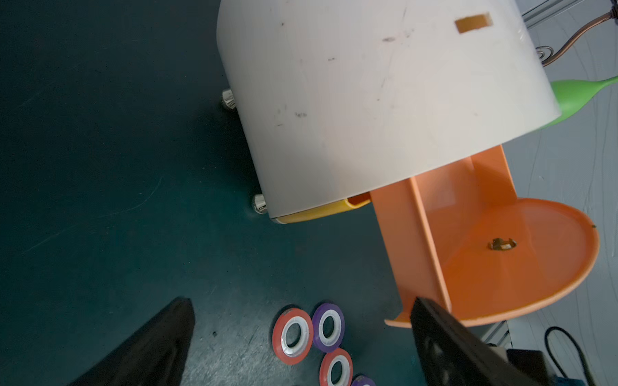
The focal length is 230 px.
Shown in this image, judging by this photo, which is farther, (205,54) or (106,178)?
(205,54)

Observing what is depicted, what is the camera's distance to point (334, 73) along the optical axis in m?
0.123

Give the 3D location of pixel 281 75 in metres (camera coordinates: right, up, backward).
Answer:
(-0.017, 0.069, -0.140)

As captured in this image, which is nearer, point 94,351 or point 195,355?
point 94,351

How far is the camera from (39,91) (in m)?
0.179

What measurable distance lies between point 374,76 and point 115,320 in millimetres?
257

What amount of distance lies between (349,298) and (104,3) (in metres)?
0.434

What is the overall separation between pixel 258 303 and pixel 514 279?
0.226 metres

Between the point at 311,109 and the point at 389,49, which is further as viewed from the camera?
the point at 311,109

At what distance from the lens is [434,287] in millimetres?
117

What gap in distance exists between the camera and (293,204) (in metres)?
0.157

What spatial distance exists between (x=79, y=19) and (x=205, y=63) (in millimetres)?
112

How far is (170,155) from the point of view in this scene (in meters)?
0.231

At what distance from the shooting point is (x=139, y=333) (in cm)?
7.4

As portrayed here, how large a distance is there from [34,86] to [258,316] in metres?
0.281

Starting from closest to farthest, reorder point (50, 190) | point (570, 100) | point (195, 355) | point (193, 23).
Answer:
1. point (50, 190)
2. point (195, 355)
3. point (193, 23)
4. point (570, 100)

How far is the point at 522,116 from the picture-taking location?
0.376 ft

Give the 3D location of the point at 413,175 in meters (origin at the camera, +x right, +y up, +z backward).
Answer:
(0.054, 0.009, -0.118)

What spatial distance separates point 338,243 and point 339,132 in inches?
9.68

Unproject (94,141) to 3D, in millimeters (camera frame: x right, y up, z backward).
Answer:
(-190, 43, -196)

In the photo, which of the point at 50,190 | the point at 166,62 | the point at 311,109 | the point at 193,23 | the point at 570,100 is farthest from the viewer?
the point at 570,100

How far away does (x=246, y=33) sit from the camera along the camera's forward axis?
15.3 centimetres

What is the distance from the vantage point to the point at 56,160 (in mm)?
180
